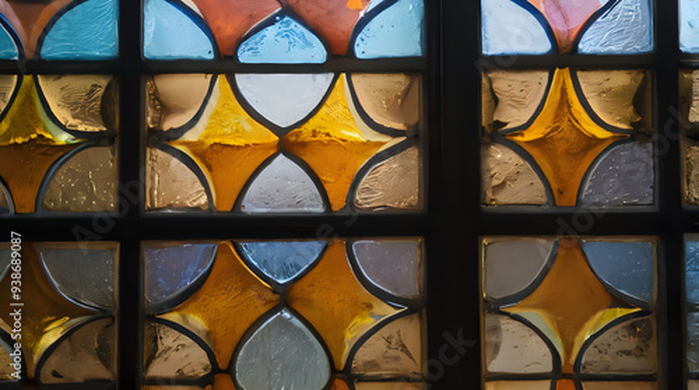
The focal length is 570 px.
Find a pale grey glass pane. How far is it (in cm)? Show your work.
Pixel: (284, 94)
Opposite edges: (242, 94), (326, 92)
Size in the image = √((326 - 242)² + (94 - 92)²) = 84 px
Physical size ≈ 9.0 cm
Distance from the camera = focal length × physical size / size in the image = 570 × 9.0 / 84 = 61.1 cm
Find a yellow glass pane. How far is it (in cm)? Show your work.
Pixel: (564, 139)
Opposite edges: (561, 69), (566, 204)
Size in the image = √((566 - 561)² + (204 - 69)²) = 135 px
Physical size ≈ 14.8 cm
Distance from the camera = focal length × physical size / size in the image = 570 × 14.8 / 135 = 62.5 cm
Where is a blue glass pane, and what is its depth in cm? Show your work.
Pixel: (283, 45)
Opposite edges: (238, 49), (322, 44)
Size in the image = √((322 - 238)² + (49 - 44)²) = 84 px
Physical size ≈ 9.1 cm
Distance from the camera = focal length × physical size / size in the image = 570 × 9.1 / 84 = 61.8 cm
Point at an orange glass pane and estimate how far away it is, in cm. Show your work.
Pixel: (334, 146)
Opposite edges: (337, 80), (339, 208)
Size in the image = √((339 - 337)² + (208 - 80)²) = 128 px
Physical size ≈ 13.9 cm
Distance from the camera = focal length × physical size / size in the image = 570 × 13.9 / 128 = 61.9 cm
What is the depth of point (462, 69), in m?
0.603
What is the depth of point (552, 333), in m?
0.616
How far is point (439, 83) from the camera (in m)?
0.606
